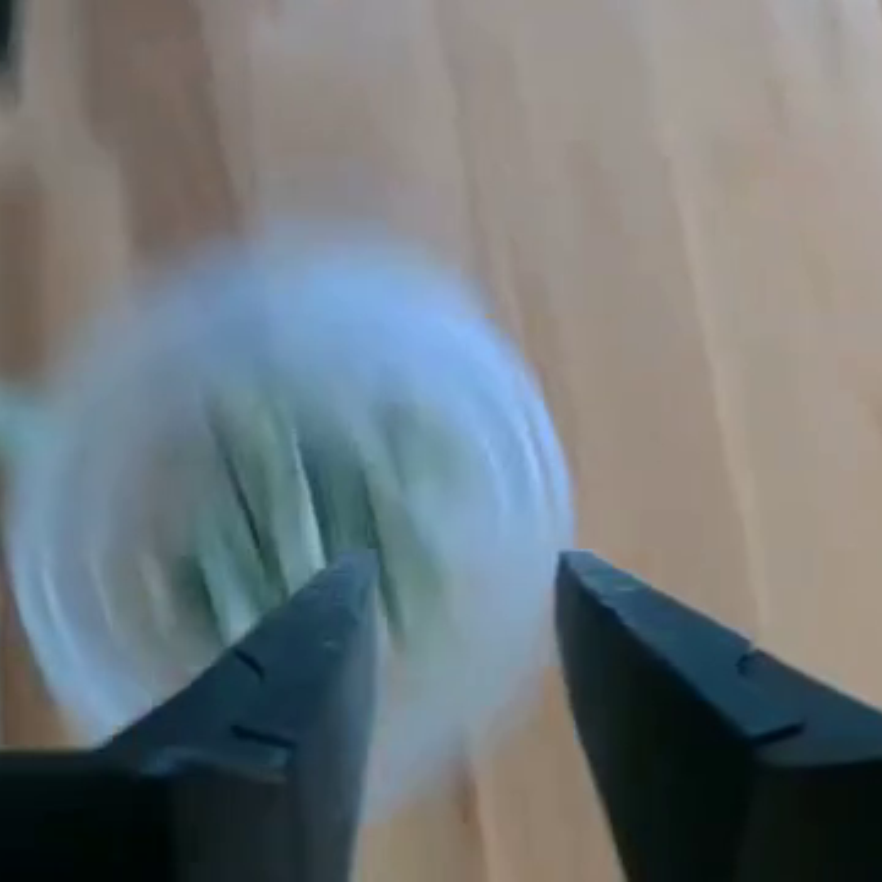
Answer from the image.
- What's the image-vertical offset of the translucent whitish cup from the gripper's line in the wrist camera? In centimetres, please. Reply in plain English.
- Viewed through the wrist-mounted camera, the translucent whitish cup is displaced vertically from the gripper's boresight by 0.6 cm up.
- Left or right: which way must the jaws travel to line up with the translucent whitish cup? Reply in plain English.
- Horizontally, the translucent whitish cup is offset from the gripper to the left.
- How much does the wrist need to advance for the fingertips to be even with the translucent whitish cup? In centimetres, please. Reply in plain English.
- Ignoring sideways offset, the translucent whitish cup is ahead of the fingertips along the gripper's pointing direction by 14.9 cm.
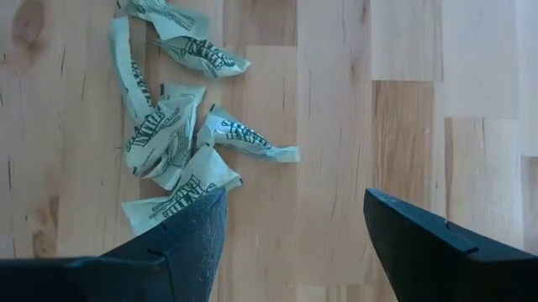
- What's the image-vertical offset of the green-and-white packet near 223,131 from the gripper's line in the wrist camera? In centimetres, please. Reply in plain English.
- Viewed through the wrist-mounted camera, the green-and-white packet near 223,131 is displaced vertically from the gripper's boresight by 1.6 cm up.
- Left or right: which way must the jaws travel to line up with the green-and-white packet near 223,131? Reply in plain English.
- Horizontally, the green-and-white packet near 223,131 is offset from the gripper to the left.
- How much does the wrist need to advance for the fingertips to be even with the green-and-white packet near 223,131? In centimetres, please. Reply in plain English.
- Ignoring sideways offset, the green-and-white packet near 223,131 is ahead of the fingertips along the gripper's pointing direction by 4.1 cm.
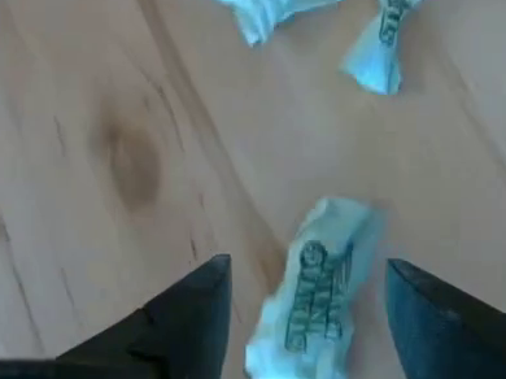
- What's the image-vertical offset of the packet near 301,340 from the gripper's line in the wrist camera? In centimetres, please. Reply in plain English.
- Viewed through the wrist-mounted camera, the packet near 301,340 is displaced vertically from the gripper's boresight by 2.5 cm down.
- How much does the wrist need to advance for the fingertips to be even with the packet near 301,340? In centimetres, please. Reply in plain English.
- Ignoring sideways offset, the packet near 301,340 is ahead of the fingertips along the gripper's pointing direction by 0.9 cm.
